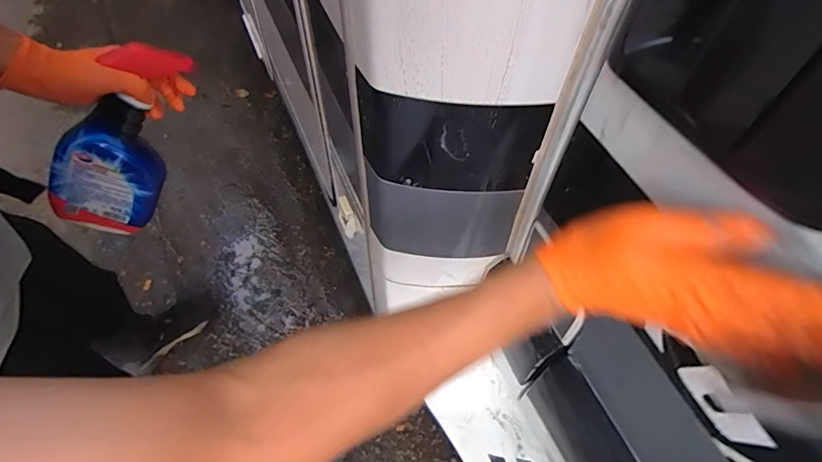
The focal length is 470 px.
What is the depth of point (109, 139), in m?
0.577
